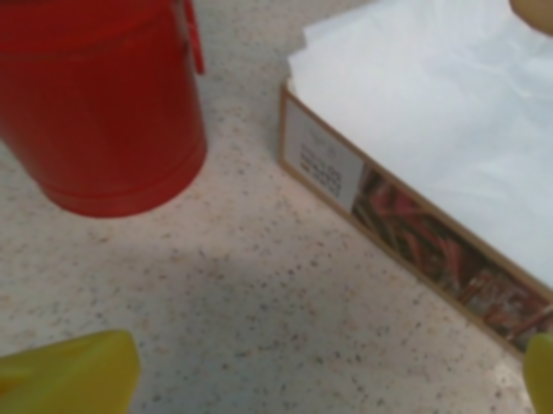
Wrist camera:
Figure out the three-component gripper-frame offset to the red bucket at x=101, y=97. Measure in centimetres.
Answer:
Roughly 8.4cm to the left, 4.4cm up and 7.8cm forward.
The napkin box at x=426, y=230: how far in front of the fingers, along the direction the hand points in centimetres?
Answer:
About 7.8cm along the axis.
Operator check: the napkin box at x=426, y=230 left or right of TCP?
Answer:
I'm going with right.
